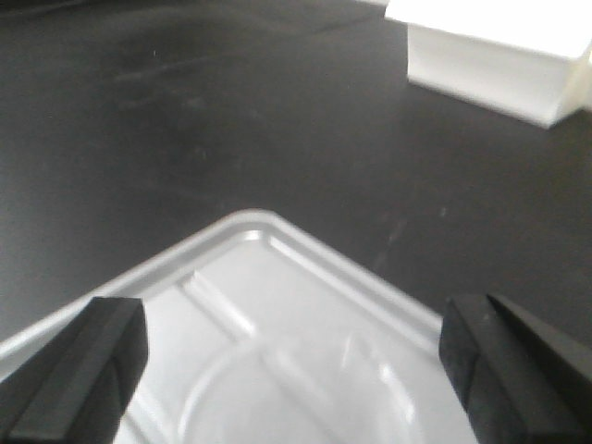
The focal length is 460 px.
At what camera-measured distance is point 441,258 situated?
21.5cm

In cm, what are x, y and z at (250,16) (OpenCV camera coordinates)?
(-6.3, -26.3, 62.8)

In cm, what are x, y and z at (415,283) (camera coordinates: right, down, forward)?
(5.2, 3.3, 20.0)

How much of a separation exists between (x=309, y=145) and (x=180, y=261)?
14.0 cm

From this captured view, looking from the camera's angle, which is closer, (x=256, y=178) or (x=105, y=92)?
(x=256, y=178)

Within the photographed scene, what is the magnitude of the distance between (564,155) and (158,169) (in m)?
0.26

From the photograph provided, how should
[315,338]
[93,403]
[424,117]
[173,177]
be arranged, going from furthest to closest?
[424,117] > [173,177] > [315,338] > [93,403]

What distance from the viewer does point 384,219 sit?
24.0cm

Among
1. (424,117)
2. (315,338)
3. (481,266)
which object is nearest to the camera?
(315,338)

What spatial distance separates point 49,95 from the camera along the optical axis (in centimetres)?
37.5

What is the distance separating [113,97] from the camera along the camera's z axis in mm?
375

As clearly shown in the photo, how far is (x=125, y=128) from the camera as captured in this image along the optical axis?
1.074ft

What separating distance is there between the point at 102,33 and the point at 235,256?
447 millimetres

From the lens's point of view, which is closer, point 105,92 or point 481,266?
point 481,266

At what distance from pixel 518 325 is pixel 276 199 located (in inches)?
6.94

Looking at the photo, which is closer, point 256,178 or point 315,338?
point 315,338

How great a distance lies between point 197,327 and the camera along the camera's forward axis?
17.2 centimetres

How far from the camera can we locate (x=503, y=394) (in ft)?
0.25

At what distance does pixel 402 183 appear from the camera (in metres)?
0.27

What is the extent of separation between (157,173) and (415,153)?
16.5cm

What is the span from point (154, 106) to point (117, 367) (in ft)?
1.00

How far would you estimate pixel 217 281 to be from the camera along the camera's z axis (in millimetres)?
193

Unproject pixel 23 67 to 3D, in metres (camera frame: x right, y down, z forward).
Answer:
(-0.256, -0.132, 0.433)
